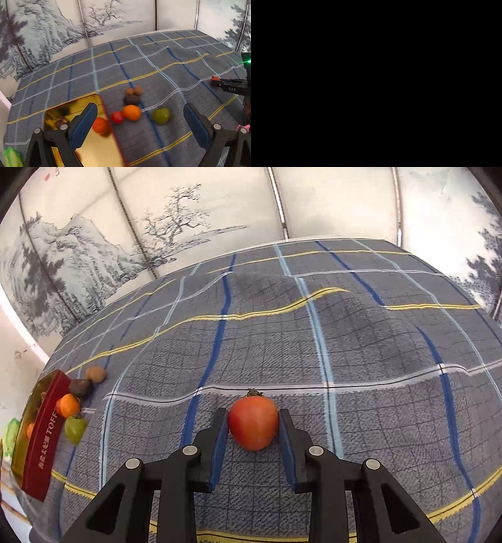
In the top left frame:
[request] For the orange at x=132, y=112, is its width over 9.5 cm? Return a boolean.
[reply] False
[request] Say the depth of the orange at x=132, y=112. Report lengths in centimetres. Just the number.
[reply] 22.3
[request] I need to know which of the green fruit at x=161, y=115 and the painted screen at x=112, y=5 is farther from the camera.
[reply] painted screen
